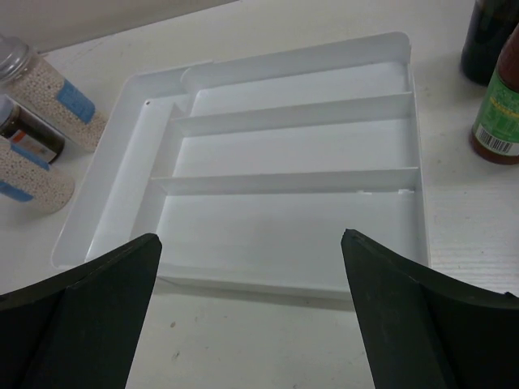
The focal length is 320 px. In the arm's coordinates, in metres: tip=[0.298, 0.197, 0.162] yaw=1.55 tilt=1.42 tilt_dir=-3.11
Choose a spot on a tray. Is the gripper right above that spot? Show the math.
Tray: at (247, 160)
Going straight down, the gripper lands at: (314, 302)
Error right in the picture ≈ -0.057 m
Error up in the picture ≈ 0.156 m
Picture right, in the arm's axes = (cos(yaw), sin(yaw)) = (cos(1.55), sin(1.55)) = (0.021, 1.000)
Picture up, in the arm's axes = (-sin(yaw), cos(yaw)) = (-1.000, 0.021)
Move = error right × picture right + error up × picture up = -0.057 × (0.021, 1.000) + 0.156 × (-1.000, 0.021) = (-0.157, -0.054) m
Goal = tip + move = (0.298, 0.197) + (-0.157, -0.054) = (0.141, 0.143) m
Distance to move = √((-0.157)² + (-0.054)²) = 0.166 m
Lined up (within 0.02 m)? 0.166 ≥ 0.02, so no
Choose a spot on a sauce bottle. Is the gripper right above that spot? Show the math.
Sauce bottle: at (495, 137)
Going straight down, the gripper lands at: (314, 302)
Error right in the picture ≈ 0.160 m
Error up in the picture ≈ 0.105 m
Picture right, in the arm's axes = (cos(yaw), sin(yaw)) = (cos(1.55), sin(1.55)) = (0.021, 1.000)
Picture up, in the arm's axes = (-sin(yaw), cos(yaw)) = (-1.000, 0.021)
Move = error right × picture right + error up × picture up = 0.160 × (0.021, 1.000) + 0.105 × (-1.000, 0.021) = (-0.102, 0.162) m
Goal = tip + move = (0.298, 0.197) + (-0.102, 0.162) = (0.196, 0.359) m
Distance to move = √((-0.102)² + 0.162²) = 0.191 m
Lined up (within 0.02 m)? 0.191 ≥ 0.02, so no
